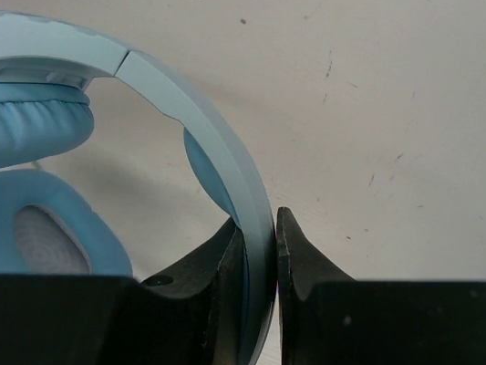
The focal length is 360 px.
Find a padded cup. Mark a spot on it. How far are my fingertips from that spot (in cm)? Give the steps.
Where the fingertips would meet: at (264, 215), depth ≈ 14.9 cm
Padded cup: at (36, 120), depth ≈ 11.8 cm
Ahead = object depth - fingertip depth = 11.8 - 14.9 = -3.1 cm
Right of the fingertips ≈ -7.5 cm
Down from the fingertips ≈ -3.5 cm
Distance = √(ahead² + right² + down²) = √((-3.1)² + (-7.5)² + (-3.5)²) = 8.8 cm
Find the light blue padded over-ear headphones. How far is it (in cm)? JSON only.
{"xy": [43, 60], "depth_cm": 11.3}
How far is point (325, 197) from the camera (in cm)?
38.6
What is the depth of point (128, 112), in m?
0.368
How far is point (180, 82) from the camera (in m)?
0.110
